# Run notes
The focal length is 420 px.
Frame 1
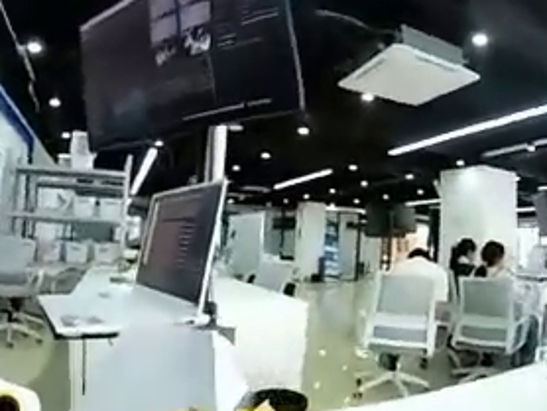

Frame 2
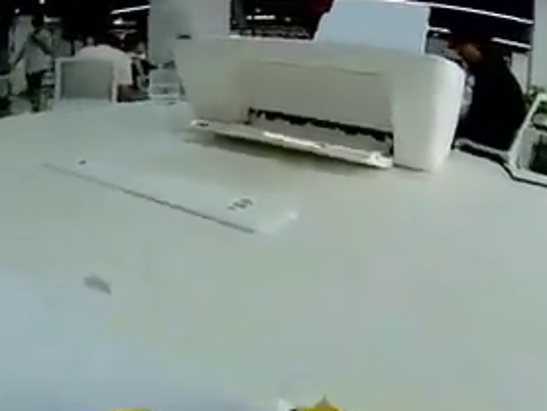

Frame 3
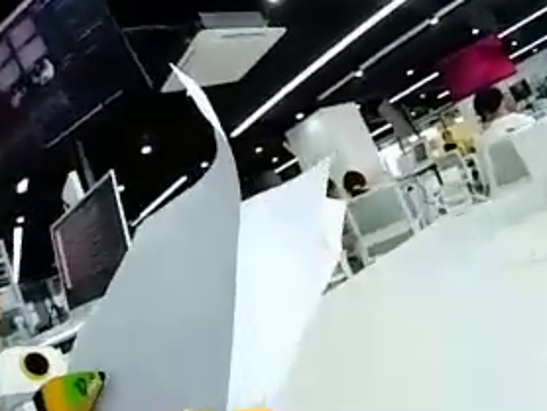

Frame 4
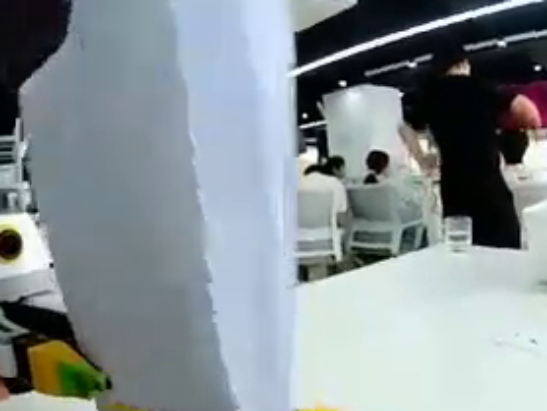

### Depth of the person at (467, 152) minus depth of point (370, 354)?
1.08 metres behind.

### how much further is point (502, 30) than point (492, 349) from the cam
Roughly 3.85 metres.

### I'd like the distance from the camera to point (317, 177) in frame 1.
5.24 metres from the camera.

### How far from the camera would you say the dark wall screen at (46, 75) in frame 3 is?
Maybe 0.76 metres.

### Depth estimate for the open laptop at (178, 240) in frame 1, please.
0.80 metres from the camera.

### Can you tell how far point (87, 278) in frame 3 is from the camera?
Roughly 0.83 metres from the viewpoint.

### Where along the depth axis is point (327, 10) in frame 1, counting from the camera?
2.83 metres or so.

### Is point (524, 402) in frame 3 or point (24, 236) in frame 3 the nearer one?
Point (524, 402) in frame 3, I think.

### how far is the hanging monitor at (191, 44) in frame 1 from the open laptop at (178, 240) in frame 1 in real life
Somewhere around 0.39 metres.

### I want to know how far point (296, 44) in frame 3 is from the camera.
Estimated at 4.33 metres.

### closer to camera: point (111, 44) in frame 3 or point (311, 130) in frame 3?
It's point (111, 44) in frame 3.

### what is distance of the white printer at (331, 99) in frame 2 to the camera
0.56 metres.

